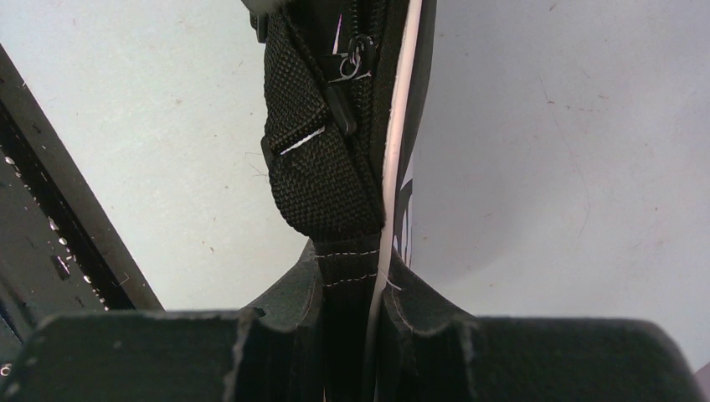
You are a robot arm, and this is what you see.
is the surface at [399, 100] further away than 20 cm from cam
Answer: No
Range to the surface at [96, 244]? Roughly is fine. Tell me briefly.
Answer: The depth is 28 cm.
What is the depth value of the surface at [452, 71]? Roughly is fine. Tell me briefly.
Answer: It's roughly 32 cm from the lens.
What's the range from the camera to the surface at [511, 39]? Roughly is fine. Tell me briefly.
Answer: Looks like 33 cm.
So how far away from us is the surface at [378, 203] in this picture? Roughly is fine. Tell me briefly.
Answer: The surface at [378, 203] sits about 8 cm away.
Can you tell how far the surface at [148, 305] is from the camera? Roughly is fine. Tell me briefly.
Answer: Roughly 29 cm from the viewpoint.
